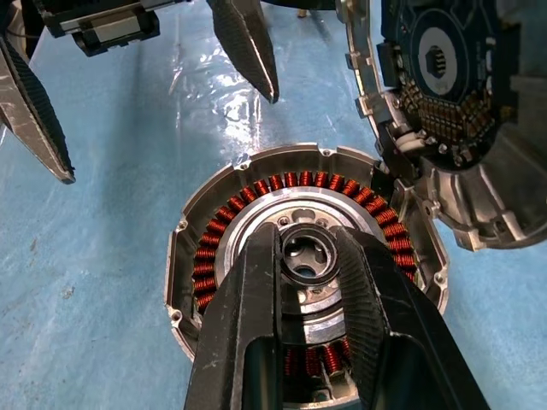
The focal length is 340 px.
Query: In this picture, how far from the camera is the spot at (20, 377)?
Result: 13.1 cm or so.
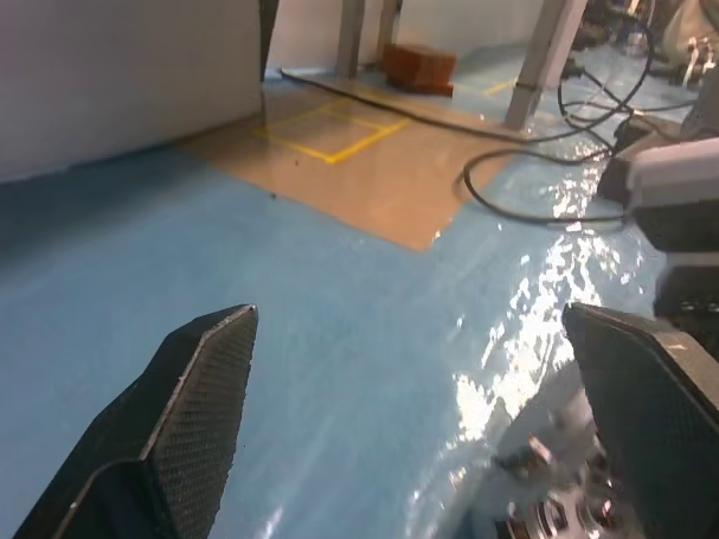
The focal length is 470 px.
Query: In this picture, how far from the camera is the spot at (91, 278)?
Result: 32.3 cm or so.
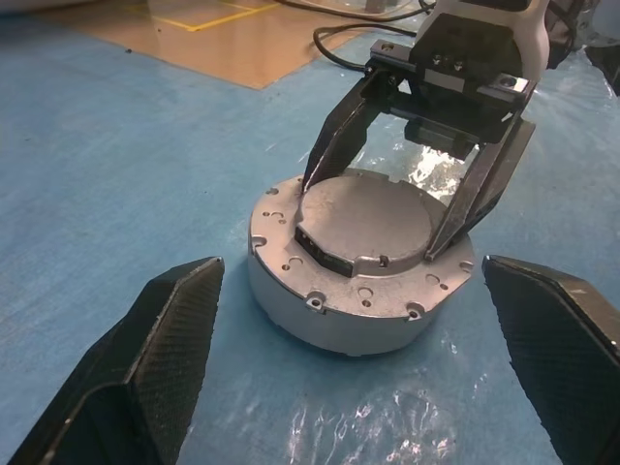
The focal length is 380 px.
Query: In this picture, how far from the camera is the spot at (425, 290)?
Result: 14.4 cm or so.
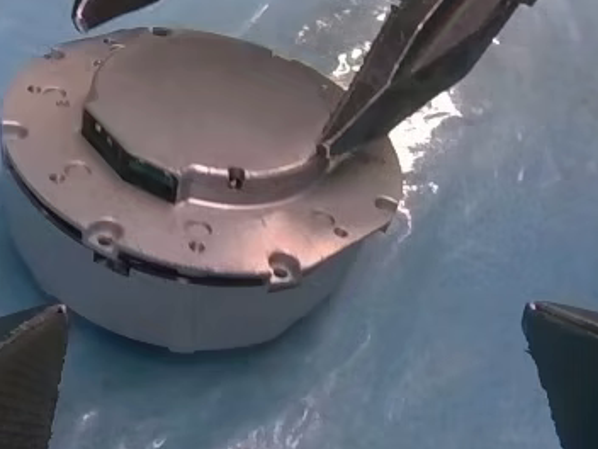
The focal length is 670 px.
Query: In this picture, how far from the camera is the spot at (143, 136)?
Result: 14.0 cm or so.
